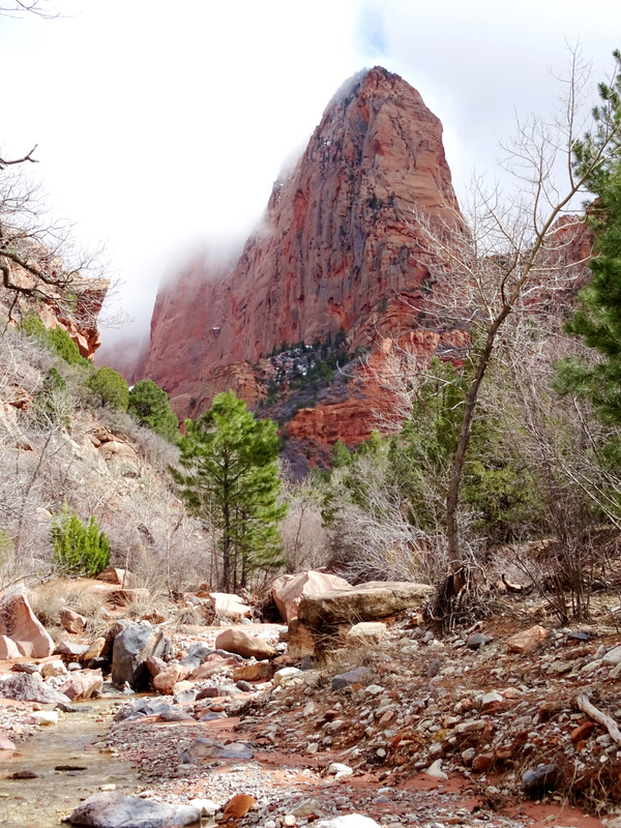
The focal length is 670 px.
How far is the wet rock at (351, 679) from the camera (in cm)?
675.4
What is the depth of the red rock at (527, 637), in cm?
619.1
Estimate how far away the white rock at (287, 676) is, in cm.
799.6
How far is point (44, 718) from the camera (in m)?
7.430
